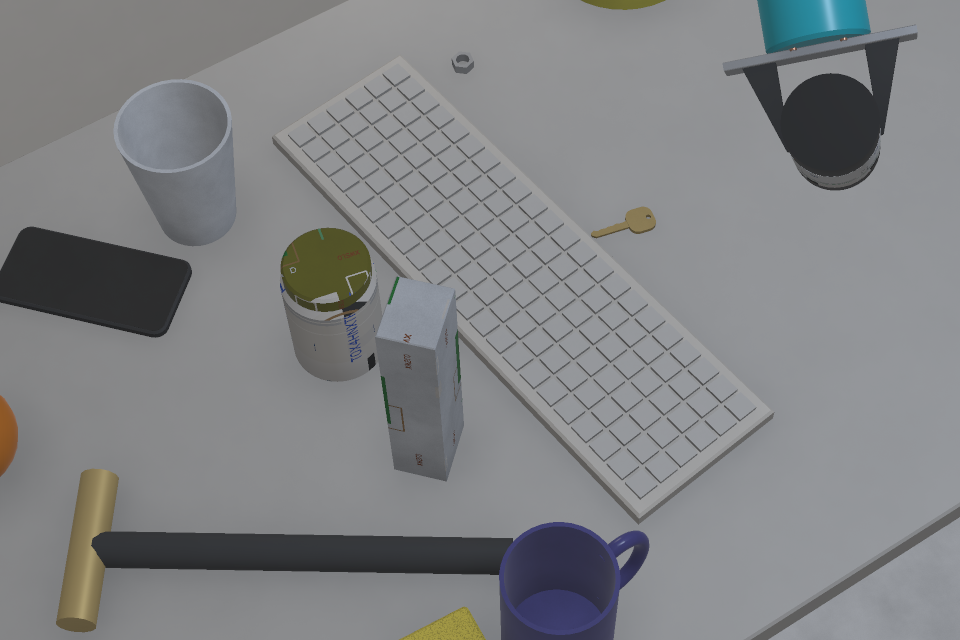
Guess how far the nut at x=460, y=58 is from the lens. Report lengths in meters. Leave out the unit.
1.41
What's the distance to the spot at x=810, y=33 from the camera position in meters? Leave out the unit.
1.13
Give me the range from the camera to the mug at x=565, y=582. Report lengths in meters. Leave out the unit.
1.15
